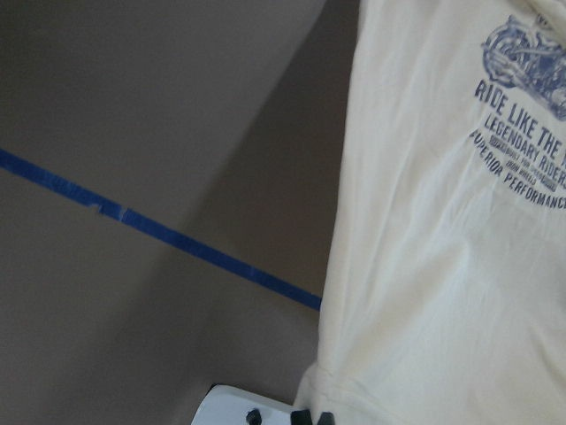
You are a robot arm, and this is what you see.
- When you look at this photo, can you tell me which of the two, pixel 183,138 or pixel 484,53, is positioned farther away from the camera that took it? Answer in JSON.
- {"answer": "pixel 484,53"}
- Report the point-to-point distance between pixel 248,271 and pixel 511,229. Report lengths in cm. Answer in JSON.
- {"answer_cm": 22.9}
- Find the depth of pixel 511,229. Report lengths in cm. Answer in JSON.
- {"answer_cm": 35.2}
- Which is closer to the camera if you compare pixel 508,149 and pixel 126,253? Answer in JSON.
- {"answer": "pixel 126,253"}
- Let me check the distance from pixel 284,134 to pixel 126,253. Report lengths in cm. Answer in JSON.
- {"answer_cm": 13.8}
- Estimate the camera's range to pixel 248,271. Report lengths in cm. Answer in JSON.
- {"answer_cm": 30.2}
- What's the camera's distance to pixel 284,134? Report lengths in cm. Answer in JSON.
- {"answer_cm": 30.0}
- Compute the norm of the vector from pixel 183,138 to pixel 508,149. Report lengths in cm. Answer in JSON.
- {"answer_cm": 26.1}
